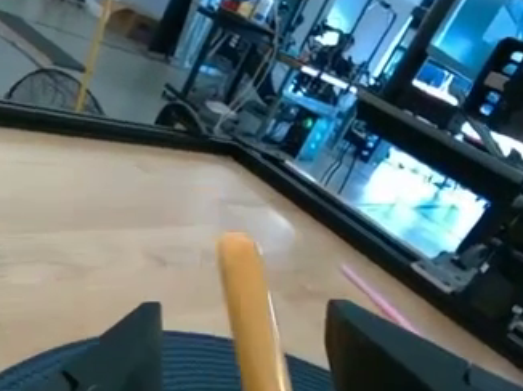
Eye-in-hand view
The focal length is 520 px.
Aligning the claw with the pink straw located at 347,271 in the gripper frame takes 0.146 metres right and 0.169 metres down.
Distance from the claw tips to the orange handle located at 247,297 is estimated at 0.005 metres.
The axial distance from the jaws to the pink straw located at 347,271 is 0.390 metres.
